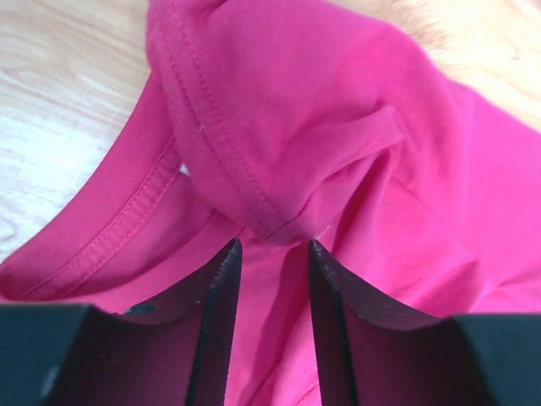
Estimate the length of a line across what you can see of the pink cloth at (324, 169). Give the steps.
Physical size ≈ 19.7 cm
Edges: (229, 376), (391, 27)
Size in the image = √((391 − 229)² + (376 − 27)²) = 385 px
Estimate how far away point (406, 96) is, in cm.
16.2
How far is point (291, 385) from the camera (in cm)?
18.3
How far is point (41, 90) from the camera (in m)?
0.128
